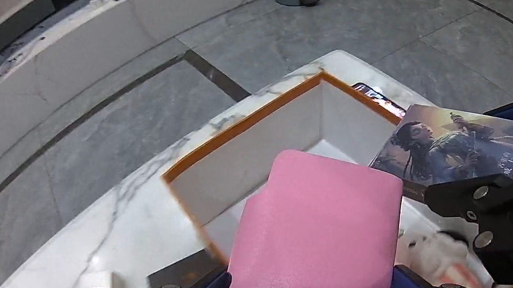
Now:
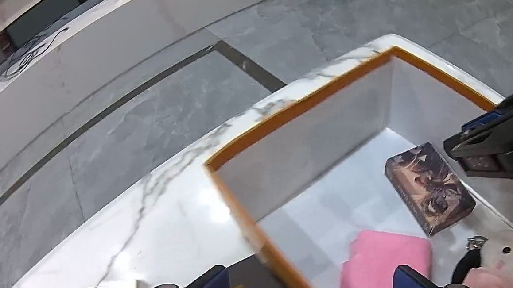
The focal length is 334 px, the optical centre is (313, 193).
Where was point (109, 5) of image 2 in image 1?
[84, 15]
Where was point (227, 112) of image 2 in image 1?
[195, 119]
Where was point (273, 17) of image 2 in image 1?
[240, 26]
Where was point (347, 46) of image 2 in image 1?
[310, 54]
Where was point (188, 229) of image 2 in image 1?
[153, 229]
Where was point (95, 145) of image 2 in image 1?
[71, 152]
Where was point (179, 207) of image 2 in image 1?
[146, 211]
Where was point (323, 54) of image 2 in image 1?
[285, 63]
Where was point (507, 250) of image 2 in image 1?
[412, 245]
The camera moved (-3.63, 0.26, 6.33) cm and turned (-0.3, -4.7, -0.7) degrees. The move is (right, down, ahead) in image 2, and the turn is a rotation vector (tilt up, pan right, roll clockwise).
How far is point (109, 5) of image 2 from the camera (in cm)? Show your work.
In image 1: (84, 15)
Lens distortion: too large to triangulate
Depth by eye: about 103.9 cm
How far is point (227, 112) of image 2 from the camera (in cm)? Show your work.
In image 1: (195, 119)
Lens distortion: too large to triangulate
Depth by eye: about 100.8 cm
